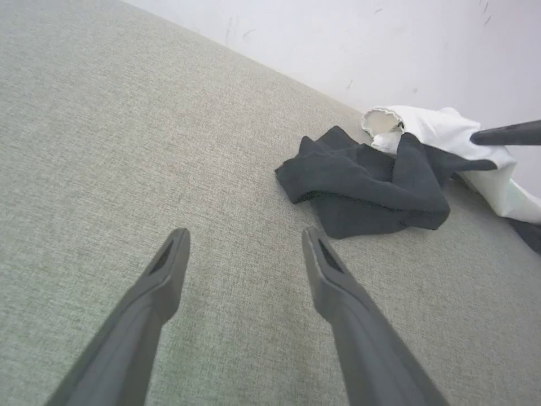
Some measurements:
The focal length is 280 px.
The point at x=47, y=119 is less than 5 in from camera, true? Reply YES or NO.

NO

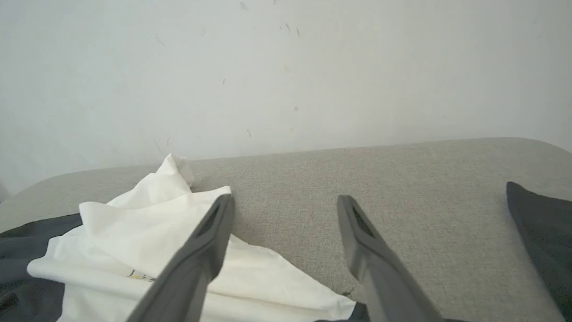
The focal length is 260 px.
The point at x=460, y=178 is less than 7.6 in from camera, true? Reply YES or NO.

NO

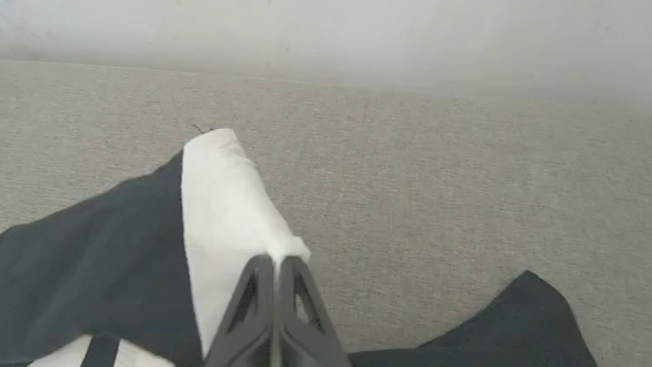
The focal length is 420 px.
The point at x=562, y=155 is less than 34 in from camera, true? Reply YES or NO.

YES

